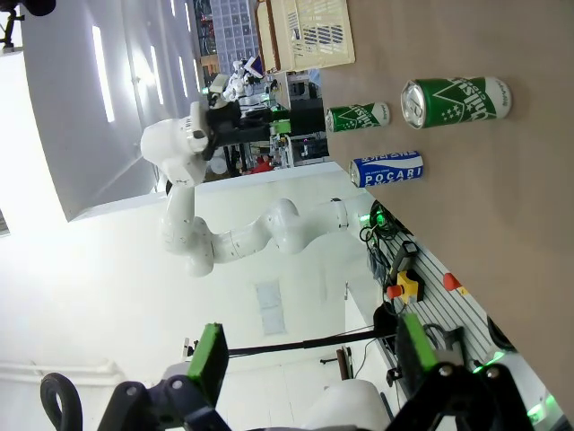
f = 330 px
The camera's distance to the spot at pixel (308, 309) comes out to 2.54 m.
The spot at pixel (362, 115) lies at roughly 0.61 m from the camera.
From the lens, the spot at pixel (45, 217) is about 1.87 m away.
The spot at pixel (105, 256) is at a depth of 2.07 m.
